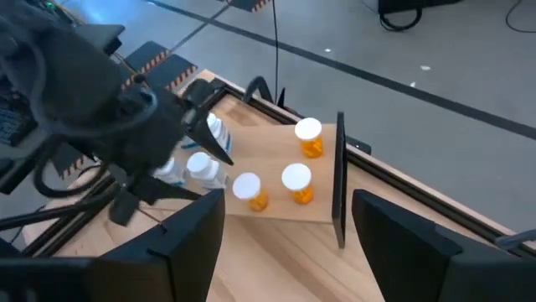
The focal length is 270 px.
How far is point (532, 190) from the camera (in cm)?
124.8
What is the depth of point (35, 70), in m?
0.188
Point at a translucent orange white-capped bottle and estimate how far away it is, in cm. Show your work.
Location: (307, 129)
Edges: (307, 117), (310, 157)
Span in the image = sqrt((310 - 307)^2 + (157 - 117)^2) = 40 px
Actual span: about 7.3 cm
Distance from the camera = focal length * actual span / span in the image = 270 * 7.3 / 40 = 49.3 cm
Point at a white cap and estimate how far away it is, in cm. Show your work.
Location: (296, 175)
Edges: (286, 187), (307, 166)
Span in the image = sqrt((307 - 286)^2 + (187 - 166)^2) = 30 px
Actual span: about 4.5 cm
Distance from the camera = focal length * actual span / span in the image = 270 * 4.5 / 30 = 40.5 cm
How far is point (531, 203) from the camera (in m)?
1.222
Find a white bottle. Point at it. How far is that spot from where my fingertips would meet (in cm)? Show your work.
Where the fingertips would meet: pixel (292, 198), depth: about 10.9 cm
White bottle: pixel (205, 169), depth: about 44.9 cm
Ahead = object depth - fingertip depth = 44.9 - 10.9 = 34.0 cm
Right of the fingertips: about -11.0 cm
Down from the fingertips: about 0.9 cm
Distance = sqrt(ahead^2 + right^2 + down^2) = sqrt(34.0^2 + (-11.0)^2 + 0.9^2) = 35.7 cm
